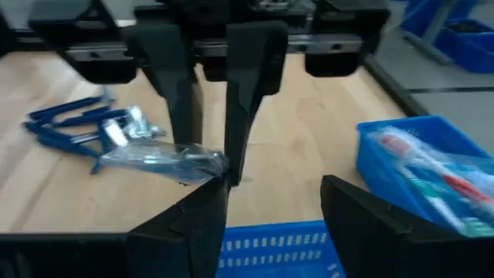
<question>What is the full left/right, up/down, forward/back move of the jaws toward the blue bin at (287, 250)?
[1] 2 cm right, 10 cm down, 7 cm forward
[2] 2 cm left, 10 cm up, 7 cm forward
[3] 2 cm left, 10 cm down, 7 cm forward
[4] 2 cm right, 10 cm up, 7 cm forward</question>
<answer>1</answer>
